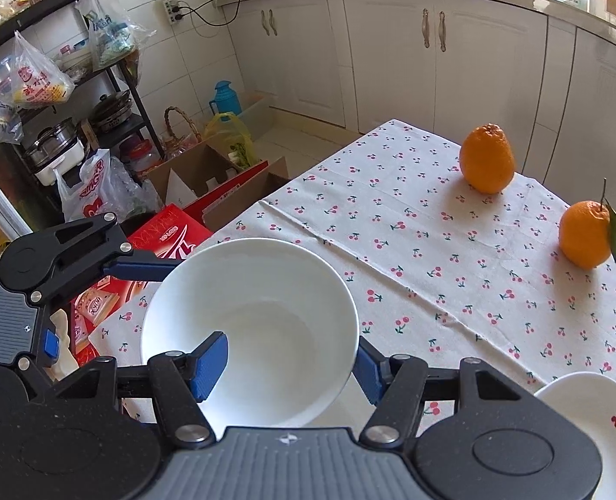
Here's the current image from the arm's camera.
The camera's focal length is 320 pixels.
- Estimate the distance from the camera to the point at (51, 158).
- 93.4 cm.
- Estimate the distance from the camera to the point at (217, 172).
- 114.8 cm.
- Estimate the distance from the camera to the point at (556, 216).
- 35.5 cm.
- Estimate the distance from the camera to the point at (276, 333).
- 15.9 cm.
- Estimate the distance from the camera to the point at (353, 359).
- 12.3 cm.
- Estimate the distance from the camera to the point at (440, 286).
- 31.6 cm.
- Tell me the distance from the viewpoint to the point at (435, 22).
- 79.5 cm.
